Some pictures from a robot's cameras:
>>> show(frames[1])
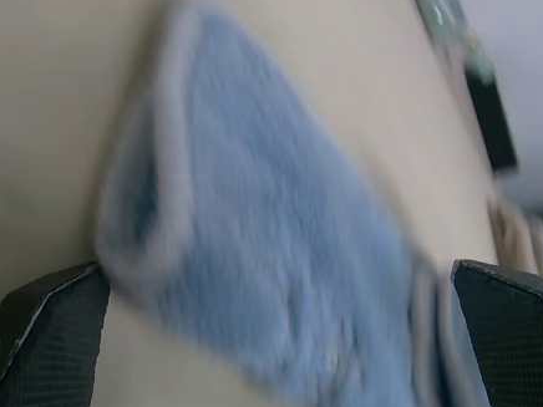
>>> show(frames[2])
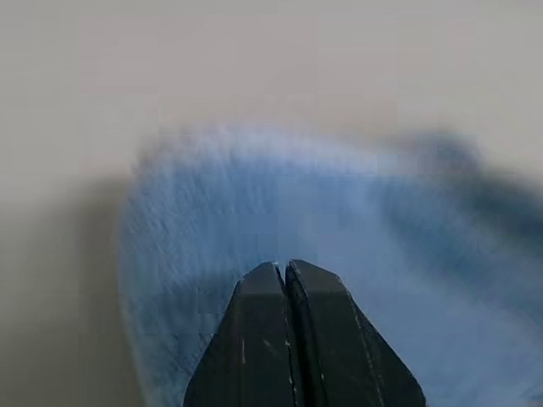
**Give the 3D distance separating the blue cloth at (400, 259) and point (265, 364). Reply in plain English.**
Estimated: 85 mm.

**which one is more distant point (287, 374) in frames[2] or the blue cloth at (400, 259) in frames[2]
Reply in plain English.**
the blue cloth at (400, 259) in frames[2]

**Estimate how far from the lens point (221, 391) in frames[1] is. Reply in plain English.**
Close to 112 mm.

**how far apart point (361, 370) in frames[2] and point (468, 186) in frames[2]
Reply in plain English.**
I get 125 mm.

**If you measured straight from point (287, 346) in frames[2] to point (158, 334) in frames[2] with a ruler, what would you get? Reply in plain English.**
I'd say 34 mm.

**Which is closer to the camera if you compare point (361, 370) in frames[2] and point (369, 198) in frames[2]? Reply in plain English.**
Point (361, 370) in frames[2].

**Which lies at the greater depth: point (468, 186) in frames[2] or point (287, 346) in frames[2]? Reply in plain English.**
point (468, 186) in frames[2]

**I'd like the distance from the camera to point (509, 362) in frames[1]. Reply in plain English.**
It's about 82 mm away.

